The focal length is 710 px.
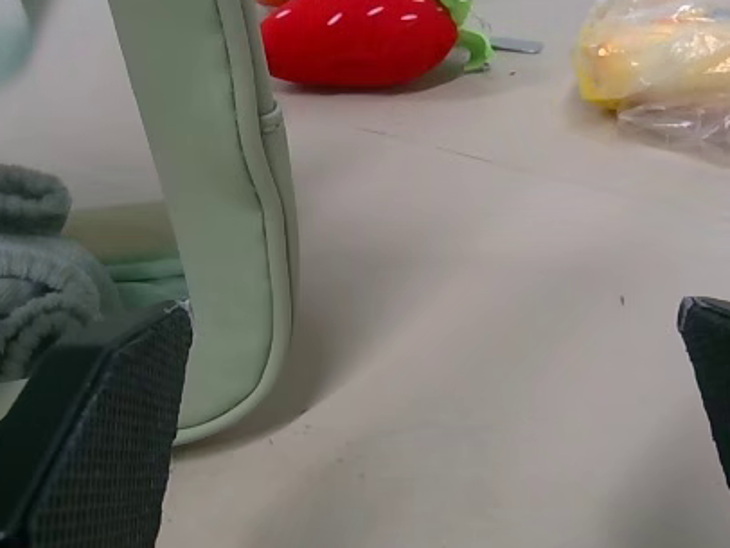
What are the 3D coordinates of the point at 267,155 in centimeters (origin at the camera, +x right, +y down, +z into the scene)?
(-2.0, -2.4, 14.1)

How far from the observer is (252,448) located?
0.172 metres

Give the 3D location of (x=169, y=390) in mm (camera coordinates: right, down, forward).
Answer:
(-25, 15, 92)

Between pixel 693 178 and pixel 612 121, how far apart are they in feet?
0.191

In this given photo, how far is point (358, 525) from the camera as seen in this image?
0.154 metres

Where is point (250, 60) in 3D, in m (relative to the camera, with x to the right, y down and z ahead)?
(-0.021, -0.040, 0.131)

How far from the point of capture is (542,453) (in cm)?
16.5

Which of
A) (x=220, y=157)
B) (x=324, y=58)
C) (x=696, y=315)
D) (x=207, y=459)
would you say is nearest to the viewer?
(x=696, y=315)

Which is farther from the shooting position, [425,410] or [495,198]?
[495,198]

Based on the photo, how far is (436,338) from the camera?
7.87 inches

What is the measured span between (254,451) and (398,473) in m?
0.035

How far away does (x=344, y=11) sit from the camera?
0.344 meters

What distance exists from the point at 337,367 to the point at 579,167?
0.150m

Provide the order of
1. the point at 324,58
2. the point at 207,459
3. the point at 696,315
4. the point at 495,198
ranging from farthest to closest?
the point at 324,58 → the point at 495,198 → the point at 207,459 → the point at 696,315

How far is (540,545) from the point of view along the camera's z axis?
0.478 feet

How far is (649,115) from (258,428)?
22.0cm

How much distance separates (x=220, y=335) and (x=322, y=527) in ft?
0.155

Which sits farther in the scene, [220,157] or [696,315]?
[220,157]

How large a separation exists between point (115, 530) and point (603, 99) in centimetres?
29.2

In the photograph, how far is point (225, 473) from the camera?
0.547 ft

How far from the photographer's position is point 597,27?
313 millimetres

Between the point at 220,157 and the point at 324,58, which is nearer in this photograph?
the point at 220,157

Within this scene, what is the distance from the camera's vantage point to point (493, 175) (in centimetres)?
28.4
